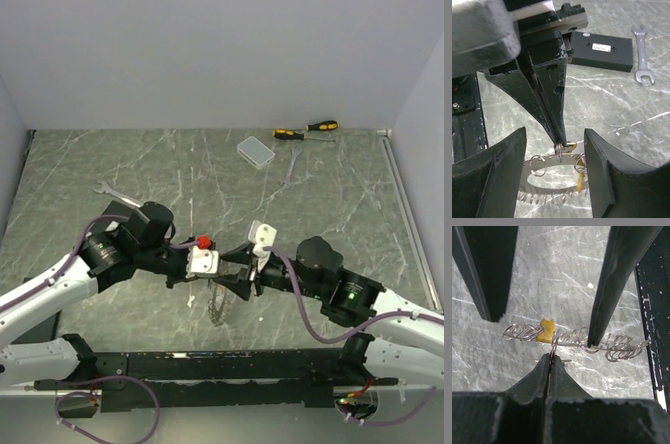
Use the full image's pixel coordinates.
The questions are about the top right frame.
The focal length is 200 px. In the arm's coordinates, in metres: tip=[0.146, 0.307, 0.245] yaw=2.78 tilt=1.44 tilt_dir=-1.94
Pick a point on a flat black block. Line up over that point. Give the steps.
Flat black block: pixel (601, 45)
Spot straight below the gripper: (557, 190)
Error right in the image ≈ 0.107 m
Error up in the image ≈ 0.346 m
Image right, in the arm's axes = (cos(yaw), sin(yaw)) = (cos(2.78), sin(2.78)) = (-0.935, 0.354)
Image up, in the arm's axes = (-sin(yaw), cos(yaw)) = (-0.354, -0.935)
Move = error right × image right + error up × image up = 0.107 × (-0.935, 0.354) + 0.346 × (-0.354, -0.935) = (-0.223, -0.286) m
New position = tip + move = (0.146, 0.307) + (-0.223, -0.286) = (-0.077, 0.021) m
Length of the move = √((-0.223)² + (-0.286)²) = 0.363 m
Lined up to begin with (within 0.02 m)? 0.363 ≥ 0.02, so no
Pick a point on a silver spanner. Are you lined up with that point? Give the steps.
Silver spanner: pixel (641, 68)
Spot straight below the gripper: (557, 190)
Error right in the image ≈ 0.207 m
Error up in the image ≈ 0.290 m
Image right, in the arm's axes = (cos(yaw), sin(yaw)) = (cos(2.78), sin(2.78)) = (-0.935, 0.354)
Image up, in the arm's axes = (-sin(yaw), cos(yaw)) = (-0.354, -0.935)
Move = error right × image right + error up × image up = 0.207 × (-0.935, 0.354) + 0.290 × (-0.354, -0.935) = (-0.296, -0.198) m
New position = tip + move = (0.146, 0.307) + (-0.296, -0.198) = (-0.150, 0.109) m
Length of the move = √((-0.296)² + (-0.198)²) = 0.356 m
Lined up (within 0.02 m)? 0.356 ≥ 0.02, so no
